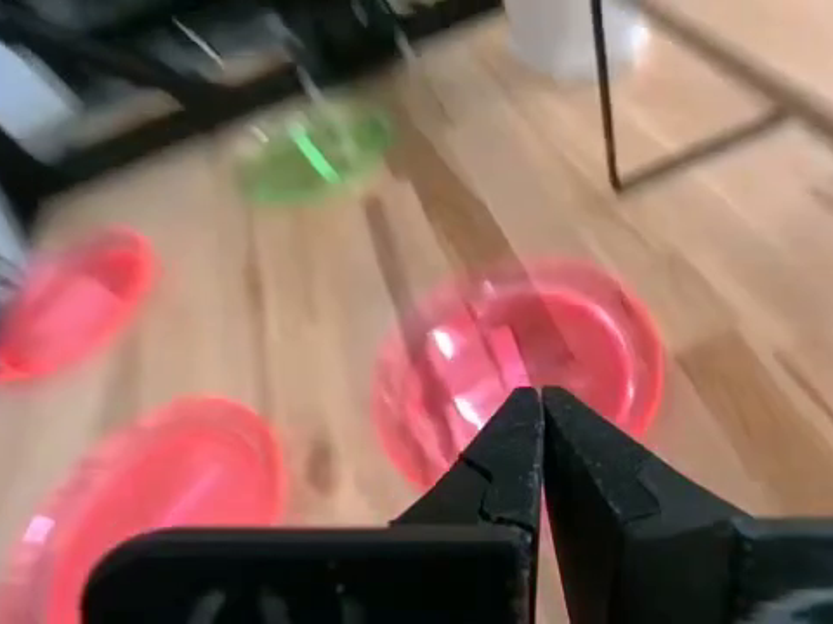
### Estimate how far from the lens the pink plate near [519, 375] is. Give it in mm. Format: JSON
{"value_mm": 315}

